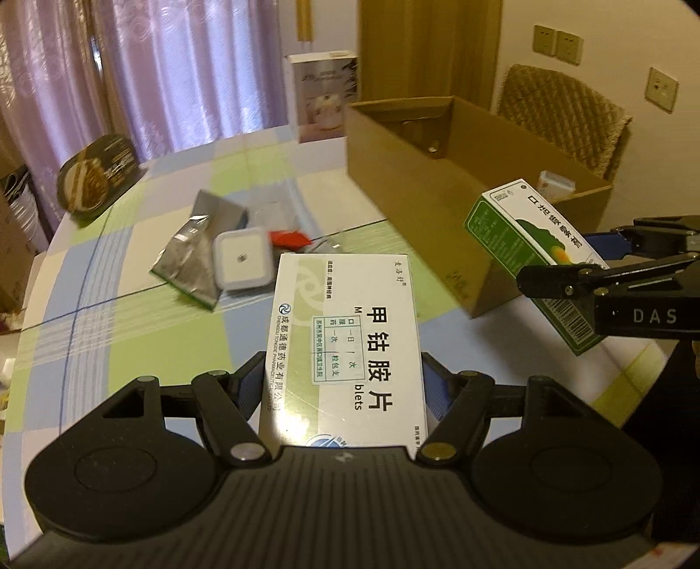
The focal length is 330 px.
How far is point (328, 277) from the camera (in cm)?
16.4
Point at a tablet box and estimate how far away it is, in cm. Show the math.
Pixel: (345, 345)
Edge pixels: (267, 352), (420, 355)
Span in pixels = √((420 − 267)² + (355 − 352)²) = 153 px
Real span ≈ 6.8 cm
Depth = focal length × real span / span in pixels = 330 × 6.8 / 153 = 14.7 cm
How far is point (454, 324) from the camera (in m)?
0.319
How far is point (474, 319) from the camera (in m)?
0.321
